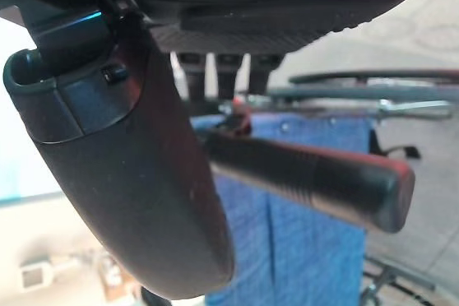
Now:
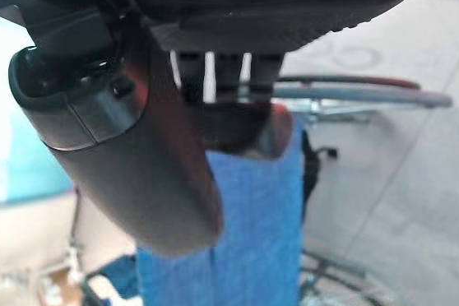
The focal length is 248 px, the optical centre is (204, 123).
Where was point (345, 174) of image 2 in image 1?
[426, 177]
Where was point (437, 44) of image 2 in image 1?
out of view
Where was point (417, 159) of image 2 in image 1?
out of view
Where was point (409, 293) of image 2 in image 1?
out of view
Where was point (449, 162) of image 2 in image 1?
out of view
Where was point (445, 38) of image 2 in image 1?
out of view
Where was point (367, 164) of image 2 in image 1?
[455, 166]
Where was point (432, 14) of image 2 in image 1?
out of view
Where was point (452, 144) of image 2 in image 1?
out of view
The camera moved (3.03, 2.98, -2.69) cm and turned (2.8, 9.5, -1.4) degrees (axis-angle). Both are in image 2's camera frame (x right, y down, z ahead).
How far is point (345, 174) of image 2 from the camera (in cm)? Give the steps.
Same point in image 1: (426, 177)
Lens distortion: small
Corrected for the turn = (426, 177) rotated by (-2.8, -9.5, 1.4) degrees = (362, 187)
Parallax in x = 362 - 345 = 17 px
Pixels from centre = 362 - 204 = 158 px
Depth = (focal length * move right - pixels from centre * move ahead) / parallax = (248 * 3.03 - 158 * (-2.69)) / 17 = (751.44 - (-425.02)) / 17 = 1176.46 / 17 = 69.2 cm
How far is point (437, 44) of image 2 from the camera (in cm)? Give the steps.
Same point in image 1: out of view, so can't triangulate
Depth: about 53.9 cm
